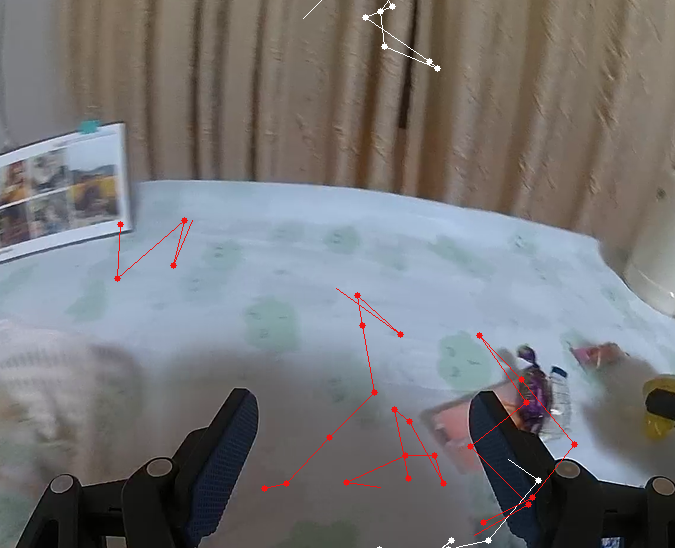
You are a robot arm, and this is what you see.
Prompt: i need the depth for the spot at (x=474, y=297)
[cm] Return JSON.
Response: {"estimate_cm": 33.6}

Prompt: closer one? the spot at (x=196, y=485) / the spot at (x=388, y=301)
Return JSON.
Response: {"estimate": "spot at (x=196, y=485)"}

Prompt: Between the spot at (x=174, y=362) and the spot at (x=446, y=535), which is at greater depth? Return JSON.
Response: {"estimate": "spot at (x=174, y=362)"}

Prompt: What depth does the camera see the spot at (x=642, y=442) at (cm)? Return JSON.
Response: {"estimate_cm": 18.2}

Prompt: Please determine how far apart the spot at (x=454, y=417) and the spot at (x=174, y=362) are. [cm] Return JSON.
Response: {"estimate_cm": 19.4}

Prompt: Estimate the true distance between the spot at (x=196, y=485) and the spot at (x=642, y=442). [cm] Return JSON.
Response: {"estimate_cm": 29.9}

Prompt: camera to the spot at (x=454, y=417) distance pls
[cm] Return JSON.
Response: {"estimate_cm": 19.8}

